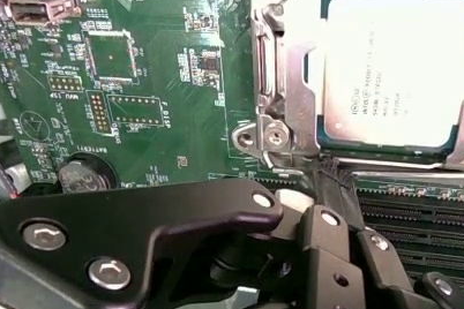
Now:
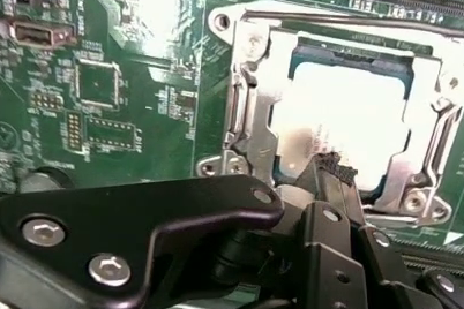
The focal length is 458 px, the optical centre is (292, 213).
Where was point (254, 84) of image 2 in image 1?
[281, 32]
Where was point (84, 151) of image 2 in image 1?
[114, 133]
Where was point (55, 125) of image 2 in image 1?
[80, 107]
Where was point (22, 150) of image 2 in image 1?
[54, 138]
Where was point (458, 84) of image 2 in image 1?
out of view
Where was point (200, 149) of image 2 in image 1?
[233, 116]
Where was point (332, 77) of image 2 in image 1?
[377, 9]
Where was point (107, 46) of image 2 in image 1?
[113, 11]
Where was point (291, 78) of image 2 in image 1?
[325, 18]
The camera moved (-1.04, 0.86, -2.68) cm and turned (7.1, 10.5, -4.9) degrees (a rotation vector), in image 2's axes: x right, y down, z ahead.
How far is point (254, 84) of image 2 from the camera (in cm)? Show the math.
Same point in image 1: (281, 32)
Lens distortion: small
Without the rotation = (281, 32) rotated by (-7.1, -10.5, 4.9) degrees = (211, 89)
Shift in x = 211 - 254 = -43 px
Pixels from centre = 211 - 292 = -81 px
Depth = (focal length × move right - pixels from centre × move ahead) / shift = (458 × (-1.04) - (-81) × (-2.68)) / (-43) = (-476.32 - 217.08) / (-43) = -693.4 / (-43) = 16.1 cm
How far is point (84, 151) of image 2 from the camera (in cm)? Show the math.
Same point in image 1: (114, 133)
Lens distortion: small
Without the rotation = (114, 133) rotated by (-7.1, -10.5, 4.9) degrees = (19, 166)
Shift in x = 19 - 84 = -65 px
Pixels from centre = 19 - 292 = -273 px
Depth = (focal length × move right - pixels from centre × move ahead) / shift = (458 × (-1.04) - (-273) × (-2.68)) / (-65) = (-476.32 - 731.64) / (-65) = -1207.96 / (-65) = 18.6 cm
